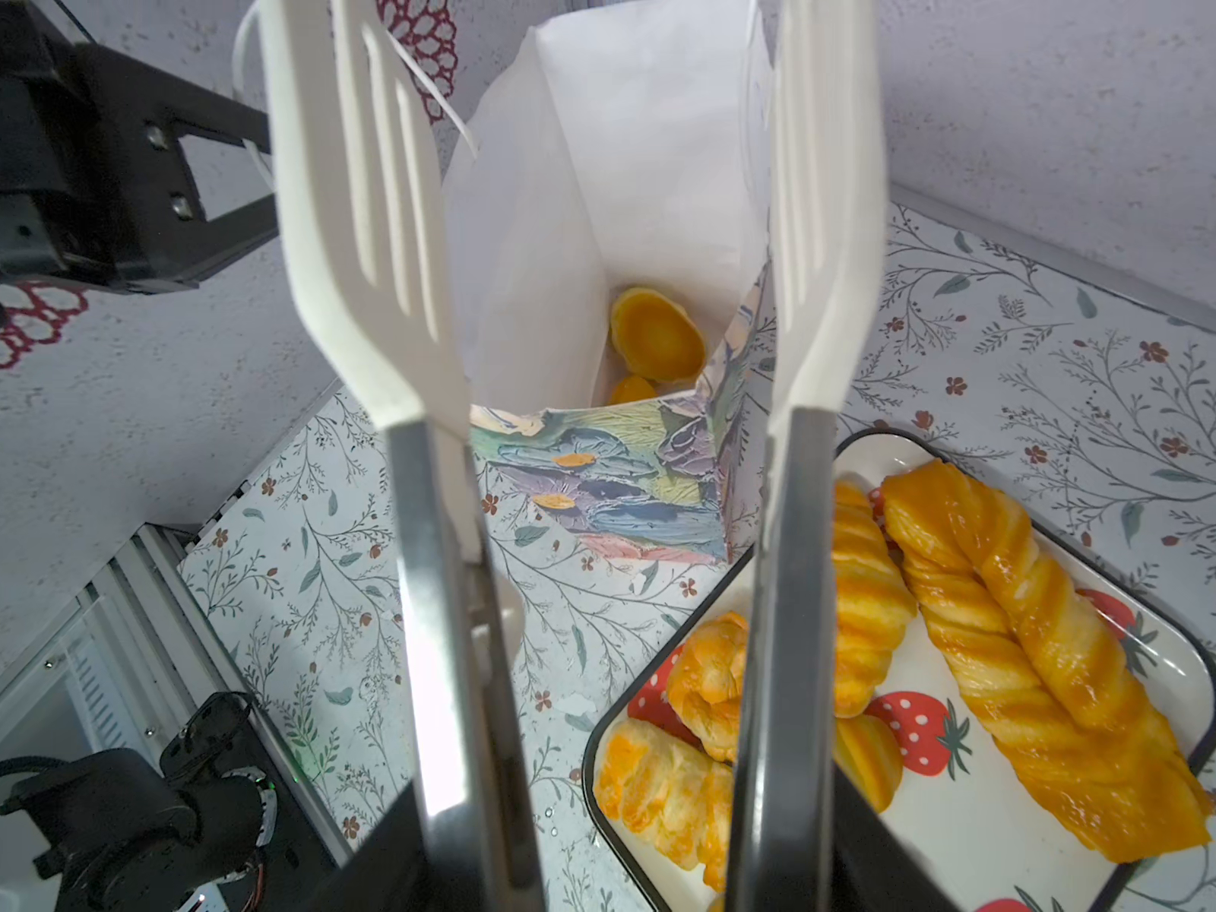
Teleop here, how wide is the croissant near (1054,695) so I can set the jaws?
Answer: about 9.3 centimeters
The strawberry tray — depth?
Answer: about 31.1 centimeters
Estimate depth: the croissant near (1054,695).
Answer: about 31.3 centimeters
